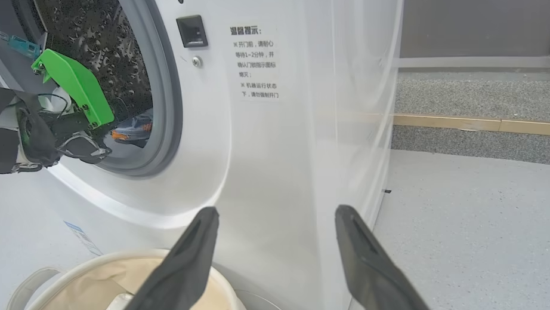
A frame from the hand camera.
(1) depth from camera for the surface at (154, 6)
Solution: 23.7 cm
(2) Work out how far the surface at (173, 6) is from the camera's viewpoint.
Solution: 22.7 cm
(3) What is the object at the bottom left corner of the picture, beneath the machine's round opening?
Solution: A pale basket or bin with a cream lining
(4) So how far away from us is the washer at (278, 137) in this picture?
Solution: 22.5 cm
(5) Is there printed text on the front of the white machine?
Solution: Yes, there is.
(6) Which one is more in the foreground, the surface at (135, 261) or the surface at (469, 7)?
Solution: the surface at (135, 261)
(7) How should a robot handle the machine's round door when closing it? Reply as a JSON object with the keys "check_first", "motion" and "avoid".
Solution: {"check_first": "make sure no arm, gripper or cloth is in the opening", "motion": "push the door gently along its hinge arc until it latches", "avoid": "slamming it or forcing it against an obstruction"}
